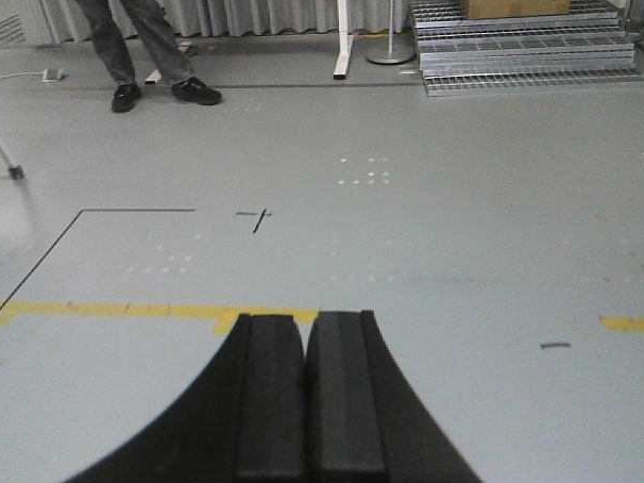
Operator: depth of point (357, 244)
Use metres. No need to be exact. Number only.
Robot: 1.6
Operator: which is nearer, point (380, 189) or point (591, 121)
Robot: point (380, 189)
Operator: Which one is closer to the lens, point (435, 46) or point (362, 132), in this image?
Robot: point (362, 132)
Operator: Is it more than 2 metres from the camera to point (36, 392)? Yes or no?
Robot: no
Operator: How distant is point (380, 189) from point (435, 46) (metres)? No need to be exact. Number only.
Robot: 1.1
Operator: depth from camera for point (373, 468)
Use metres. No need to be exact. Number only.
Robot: 0.1
